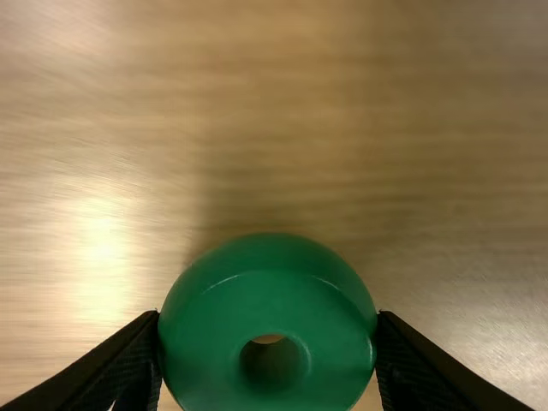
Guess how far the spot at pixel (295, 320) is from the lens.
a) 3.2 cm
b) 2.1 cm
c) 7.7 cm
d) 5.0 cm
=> c) 7.7 cm
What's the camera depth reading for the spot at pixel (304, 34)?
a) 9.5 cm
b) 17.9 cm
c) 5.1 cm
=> a) 9.5 cm
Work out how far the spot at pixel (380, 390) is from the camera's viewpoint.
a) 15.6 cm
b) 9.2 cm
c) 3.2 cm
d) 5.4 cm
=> b) 9.2 cm
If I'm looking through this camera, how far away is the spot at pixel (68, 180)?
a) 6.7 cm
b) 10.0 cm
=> b) 10.0 cm
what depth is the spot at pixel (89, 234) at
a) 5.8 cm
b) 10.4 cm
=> b) 10.4 cm
